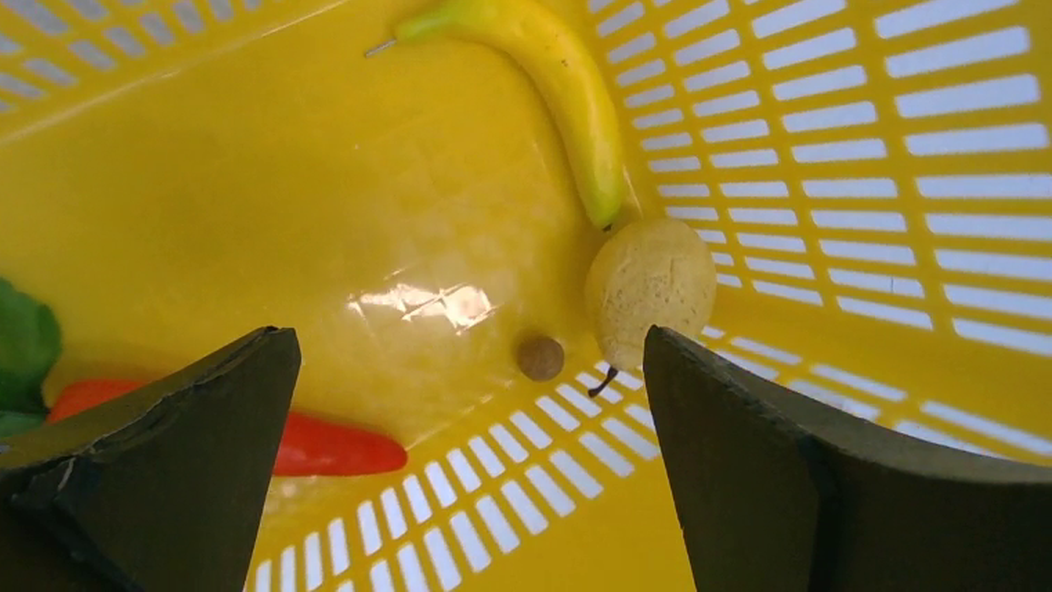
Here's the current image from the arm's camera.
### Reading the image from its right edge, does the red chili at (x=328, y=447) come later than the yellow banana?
yes

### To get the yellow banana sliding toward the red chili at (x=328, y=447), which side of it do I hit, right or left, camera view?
right

